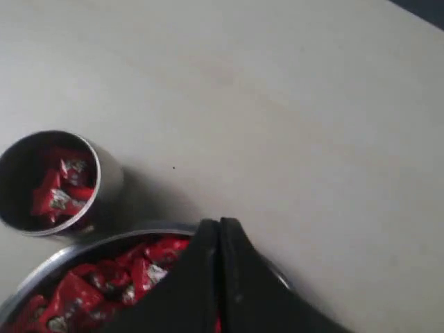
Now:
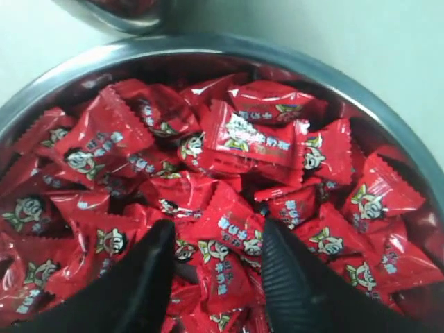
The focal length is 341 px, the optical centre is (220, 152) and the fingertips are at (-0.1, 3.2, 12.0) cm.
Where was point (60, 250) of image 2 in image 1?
out of view
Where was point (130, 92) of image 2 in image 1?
[83, 271]
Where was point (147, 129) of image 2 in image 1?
[97, 290]
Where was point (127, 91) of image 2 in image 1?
[81, 272]
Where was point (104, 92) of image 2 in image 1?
[67, 276]
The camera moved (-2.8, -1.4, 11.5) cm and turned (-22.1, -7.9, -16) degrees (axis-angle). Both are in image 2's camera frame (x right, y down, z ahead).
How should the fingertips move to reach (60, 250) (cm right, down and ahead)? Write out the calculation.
In image 1: out of view, so can't triangulate
Depth by eye ≈ 16.3 cm
Right of the camera = (x − centre x) × depth ÷ focal length = (60 − 220) × 16.3 ÷ 341 = -7.6 cm
Down from the camera = (y − centre y) × depth ÷ focal length = (250 − 152) × 16.3 ÷ 341 = 4.7 cm
From the fingertips = (right, down, depth) − fingertips = (-7.6, 4.7, 16.3) − (-0.1, 3.2, 12.0) = (-7.5, 1.5, 4.3) cm
Would closing now pinch that exact spot? no
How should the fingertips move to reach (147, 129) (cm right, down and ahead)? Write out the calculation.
In image 1: (97, 290)
Lens distortion: small
Corrected for the turn = (97, 290) rotated by (22.1, 7.9, 16) degrees = (141, 122)
Parallax in y = 122 − 129 = -7 px, too small to triangulate
Depth by eye ≈ 15.0 cm
Right of the camera = (x − centre x) × depth ÷ focal length = (147 − 220) × 15.0 ÷ 341 = -3.2 cm
Down from the camera = (y − centre y) × depth ÷ focal length = (129 − 152) × 15.0 ÷ 341 = -1.0 cm
From the fingertips = (right, down, depth) − fingertips = (-3.2, -1.0, 15.0) − (-0.1, 3.2, 12.0) = (-3.1, -4.2, 3.0) cm
Would closing now pinch that exact spot? no
